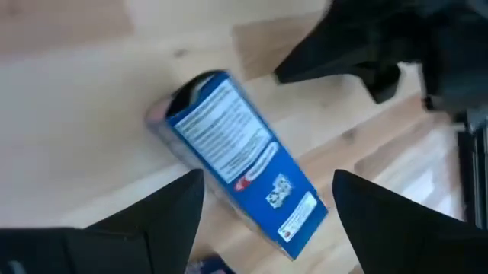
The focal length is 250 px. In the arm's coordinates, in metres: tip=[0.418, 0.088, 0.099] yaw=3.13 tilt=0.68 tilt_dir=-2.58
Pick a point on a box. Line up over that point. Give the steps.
Box: pixel (210, 126)
Spot straight below the gripper: (230, 169)
Offset right in the picture ≈ -0.012 m
Offset up in the picture ≈ 0.024 m
Picture right, in the arm's axes = (cos(yaw), sin(yaw)) = (cos(3.13), sin(3.13)) = (-1.000, 0.012)
Picture up, in the arm's axes = (-sin(yaw), cos(yaw)) = (-0.012, -1.000)
Move = offset right × picture right + offset up × picture up = -0.012 × (-1.000, 0.012) + 0.024 × (-0.012, -1.000) = (0.012, -0.024) m
Goal = tip + move = (0.418, 0.088) + (0.012, -0.024) = (0.430, 0.064) m
Distance to move = √(0.012² + (-0.024)²) = 0.027 m
Already lined up (within 0.02 m)? 0.027 ≥ 0.02, so no
